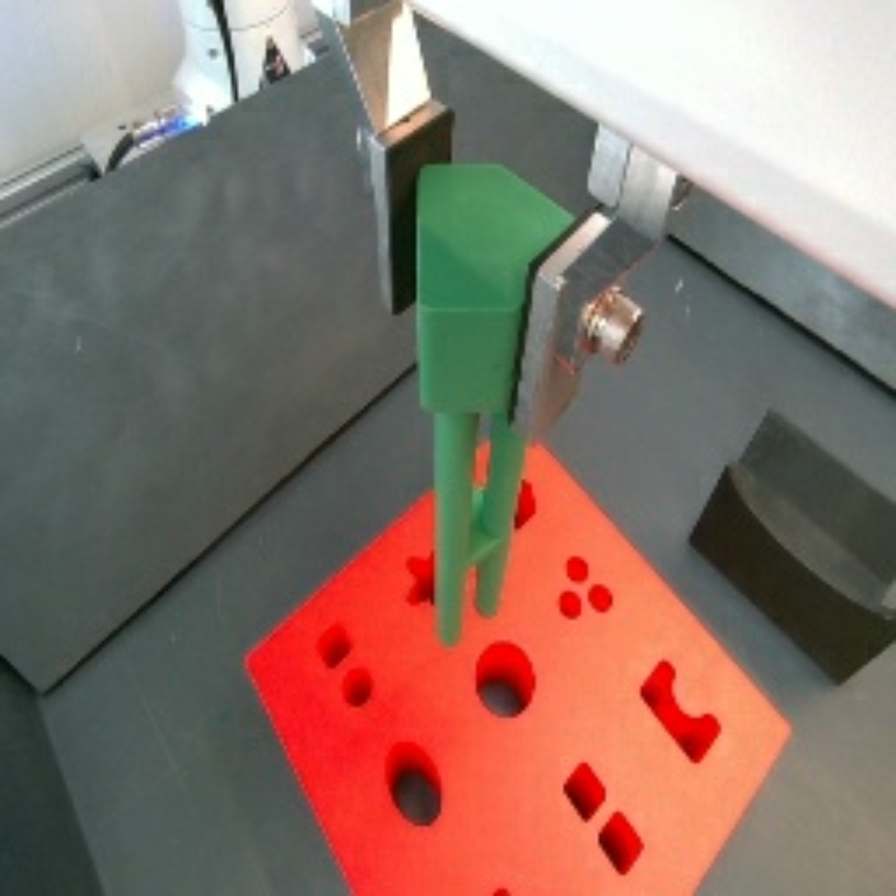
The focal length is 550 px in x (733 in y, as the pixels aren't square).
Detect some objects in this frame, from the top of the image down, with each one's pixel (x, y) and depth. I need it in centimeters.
- black curved block: [803, 537]; 41.6 cm
- red board with holes: [586, 736]; 30.9 cm

